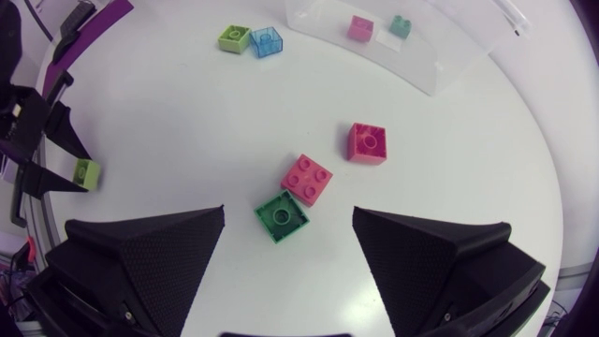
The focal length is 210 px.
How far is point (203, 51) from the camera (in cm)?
24.2
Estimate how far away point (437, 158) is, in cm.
20.4
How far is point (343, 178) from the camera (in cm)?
19.3
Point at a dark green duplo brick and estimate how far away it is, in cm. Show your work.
Pixel: (279, 213)
Edges: (270, 200), (292, 232)
Size in pixels = √((292 − 270)² + (232 − 200)²) = 39 px
Real size ≈ 3.2 cm
Depth = focal length × real size ÷ size in pixels = 210 × 3.2 ÷ 39 = 17.2 cm
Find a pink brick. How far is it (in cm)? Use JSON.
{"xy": [360, 26], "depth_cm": 20.3}
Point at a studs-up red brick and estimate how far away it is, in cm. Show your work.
Pixel: (306, 179)
Edges: (295, 196), (317, 164)
Size in pixels = √((317 − 295)² + (196 − 164)²) = 39 px
Real size ≈ 3.2 cm
Depth = focal length × real size ÷ size in pixels = 210 × 3.2 ÷ 39 = 17.2 cm
